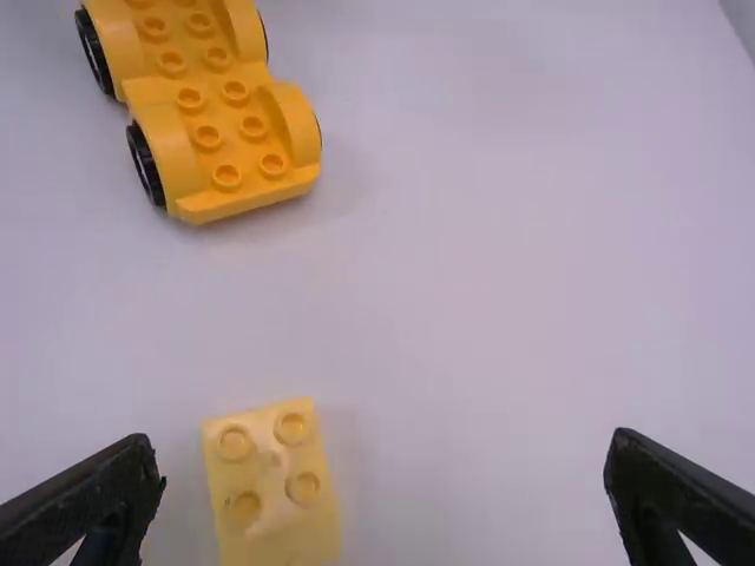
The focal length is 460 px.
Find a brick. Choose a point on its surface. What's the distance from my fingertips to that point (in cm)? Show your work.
Where the fingertips would meet: at (382, 458), depth ≈ 9.5 cm
Brick: at (277, 528), depth ≈ 12.2 cm
Forward = object depth - fingertip depth = 12.2 - 9.5 = 2.7 cm
Right of the fingertips ≈ -2.7 cm
Down from the fingertips ≈ 2.9 cm
Straight-line distance = √(forward² + right² + down²) = √(2.7² + (-2.7)² + 2.9²) = 4.8 cm
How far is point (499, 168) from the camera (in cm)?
22.8
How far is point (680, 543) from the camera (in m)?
0.080
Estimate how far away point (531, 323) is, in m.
0.200
